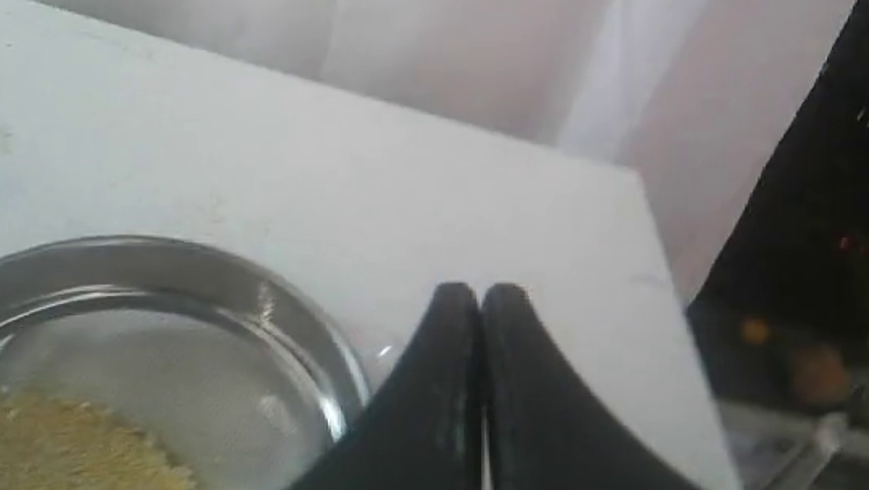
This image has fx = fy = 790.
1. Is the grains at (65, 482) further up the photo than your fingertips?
no
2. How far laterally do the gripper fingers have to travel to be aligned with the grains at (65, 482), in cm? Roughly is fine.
left: 17 cm
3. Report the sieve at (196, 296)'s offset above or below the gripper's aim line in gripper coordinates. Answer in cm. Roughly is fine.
down: 16 cm
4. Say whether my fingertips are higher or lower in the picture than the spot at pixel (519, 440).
higher
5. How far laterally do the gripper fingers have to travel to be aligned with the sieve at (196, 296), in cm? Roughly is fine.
left: 15 cm
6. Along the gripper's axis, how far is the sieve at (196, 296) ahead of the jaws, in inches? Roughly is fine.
11 in
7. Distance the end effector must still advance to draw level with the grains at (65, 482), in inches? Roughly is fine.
6 in
